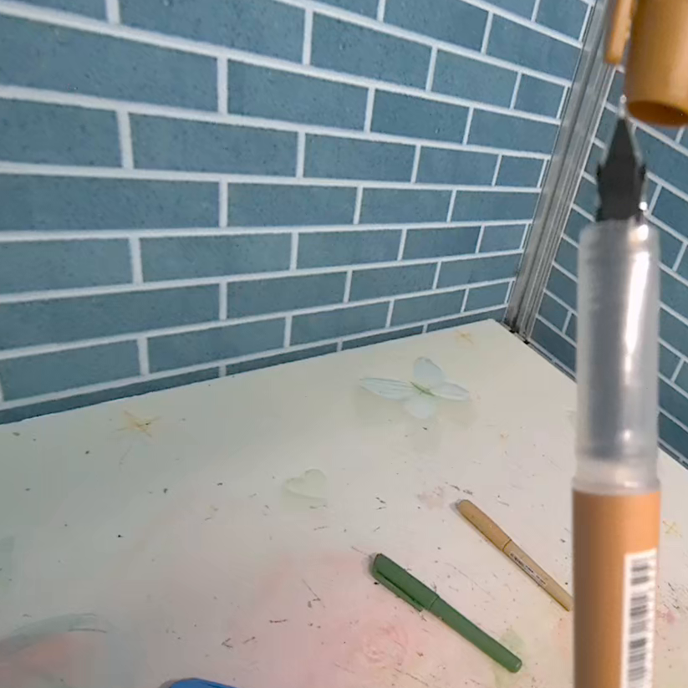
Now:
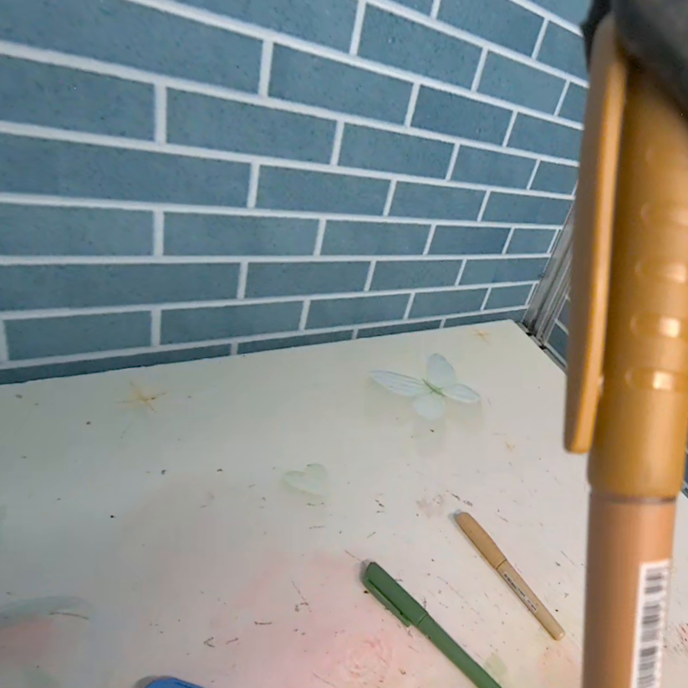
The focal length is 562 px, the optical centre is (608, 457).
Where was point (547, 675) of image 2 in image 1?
[563, 644]
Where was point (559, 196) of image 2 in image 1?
[525, 190]
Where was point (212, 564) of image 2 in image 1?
[222, 571]
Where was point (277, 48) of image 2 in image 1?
[231, 65]
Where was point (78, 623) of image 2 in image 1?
[96, 637]
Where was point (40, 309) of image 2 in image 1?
[29, 347]
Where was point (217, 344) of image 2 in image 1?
[206, 367]
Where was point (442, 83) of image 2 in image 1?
[396, 85]
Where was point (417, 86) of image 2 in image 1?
[372, 90]
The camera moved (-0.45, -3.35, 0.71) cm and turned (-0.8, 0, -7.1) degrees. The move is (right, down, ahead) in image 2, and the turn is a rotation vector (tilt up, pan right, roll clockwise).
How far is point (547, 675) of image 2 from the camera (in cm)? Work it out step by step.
Match in image 1: (563, 644)
Lens distortion: small, but non-square pixels can throw off triangulation
Depth: about 45.5 cm
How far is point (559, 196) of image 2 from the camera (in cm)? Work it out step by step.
Match in image 1: (525, 190)
Lens distortion: small, but non-square pixels can throw off triangulation
Depth: about 72.7 cm
